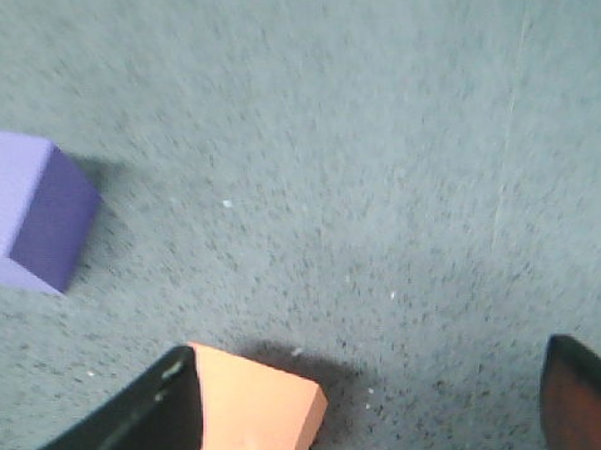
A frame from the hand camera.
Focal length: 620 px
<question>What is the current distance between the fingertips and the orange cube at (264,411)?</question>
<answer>149 millimetres</answer>
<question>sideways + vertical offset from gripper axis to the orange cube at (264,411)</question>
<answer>left 46 millimetres / down 90 millimetres</answer>
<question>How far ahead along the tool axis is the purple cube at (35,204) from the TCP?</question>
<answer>172 millimetres</answer>
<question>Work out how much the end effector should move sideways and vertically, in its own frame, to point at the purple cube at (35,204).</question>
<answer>left 158 millimetres / down 24 millimetres</answer>
